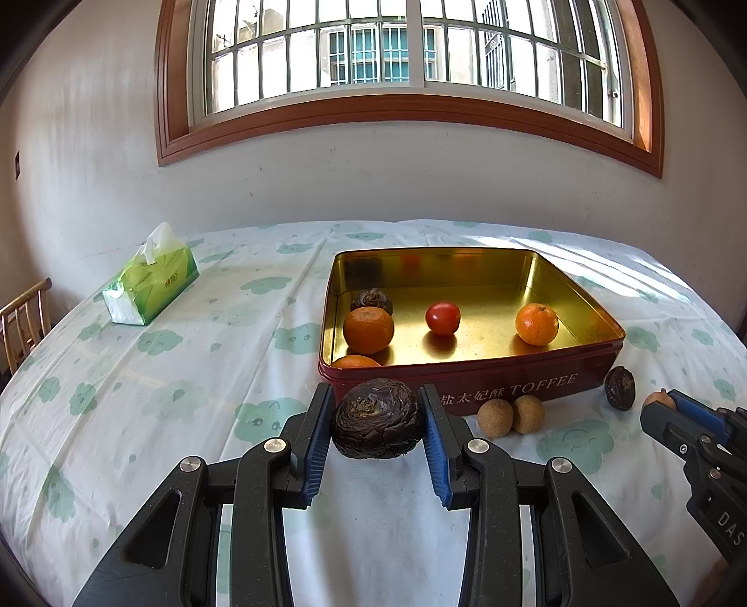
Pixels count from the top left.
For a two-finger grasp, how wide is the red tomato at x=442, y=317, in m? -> 0.031 m.
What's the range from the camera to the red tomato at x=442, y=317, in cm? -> 24.1 cm.
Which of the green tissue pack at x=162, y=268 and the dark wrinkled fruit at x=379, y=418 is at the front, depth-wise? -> The dark wrinkled fruit.
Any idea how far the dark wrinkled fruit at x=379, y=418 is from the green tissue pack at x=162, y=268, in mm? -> 367 mm.
